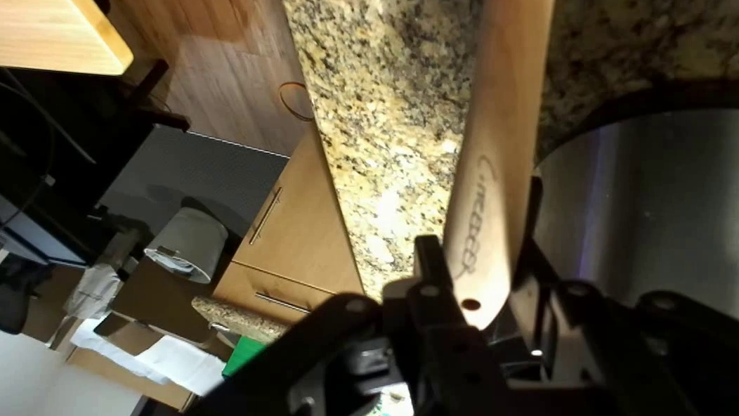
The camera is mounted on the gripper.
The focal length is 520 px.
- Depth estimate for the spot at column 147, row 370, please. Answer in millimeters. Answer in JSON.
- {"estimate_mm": 4552}
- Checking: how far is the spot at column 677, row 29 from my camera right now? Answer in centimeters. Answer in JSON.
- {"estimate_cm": 28.4}
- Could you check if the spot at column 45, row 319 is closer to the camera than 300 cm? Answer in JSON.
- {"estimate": false}
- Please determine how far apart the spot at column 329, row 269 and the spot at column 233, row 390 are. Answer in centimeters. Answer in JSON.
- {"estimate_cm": 134.6}
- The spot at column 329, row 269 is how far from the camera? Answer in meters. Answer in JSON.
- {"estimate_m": 1.430}
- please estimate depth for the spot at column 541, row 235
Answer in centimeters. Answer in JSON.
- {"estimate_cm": 30.0}
